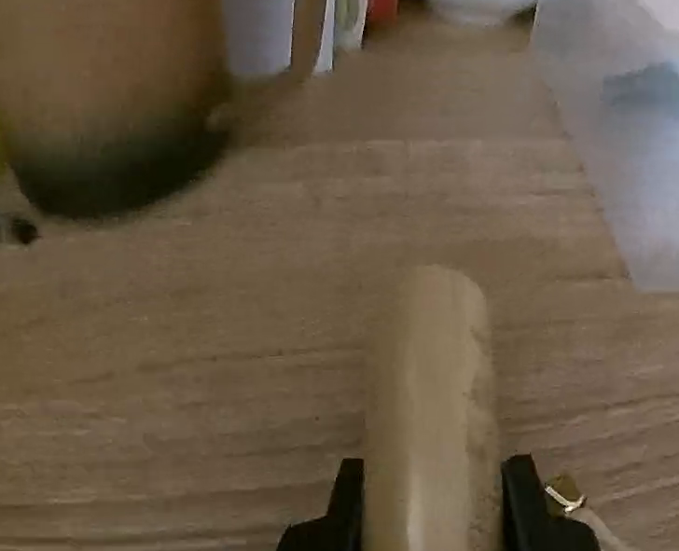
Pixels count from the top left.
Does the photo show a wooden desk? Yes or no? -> Yes
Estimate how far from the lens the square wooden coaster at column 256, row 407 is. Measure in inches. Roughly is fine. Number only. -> Square wooden coaster not visible
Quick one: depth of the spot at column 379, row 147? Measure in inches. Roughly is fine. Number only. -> 8
